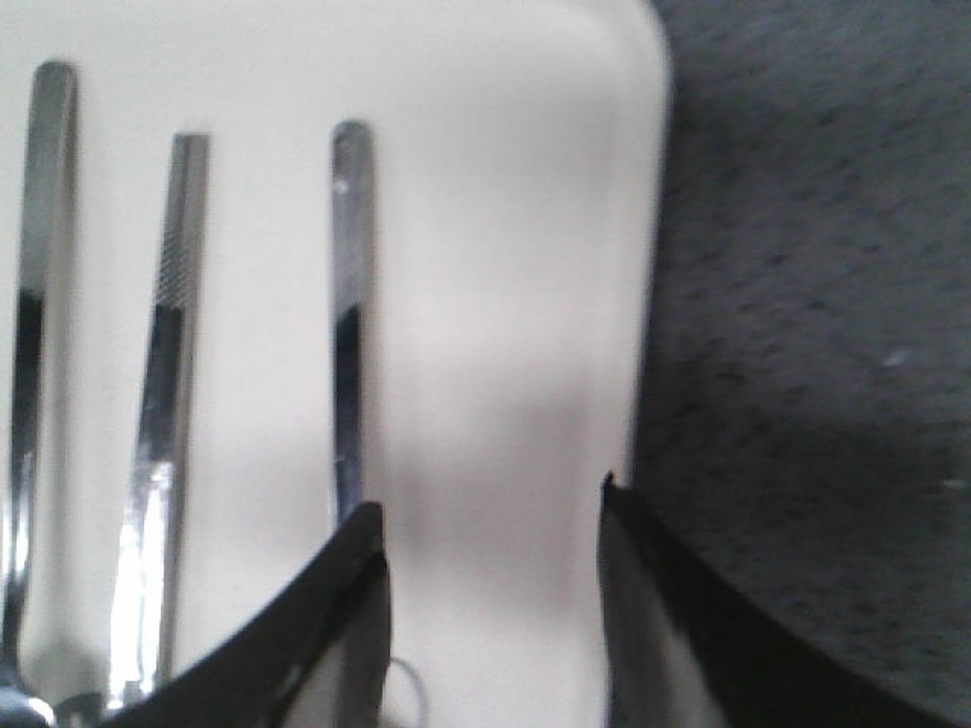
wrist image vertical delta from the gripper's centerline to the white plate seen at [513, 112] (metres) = up 0.060
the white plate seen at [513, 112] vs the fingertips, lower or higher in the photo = higher
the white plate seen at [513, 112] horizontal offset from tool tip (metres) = right 0.004
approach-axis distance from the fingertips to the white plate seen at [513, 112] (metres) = 0.086
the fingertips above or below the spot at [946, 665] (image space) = above
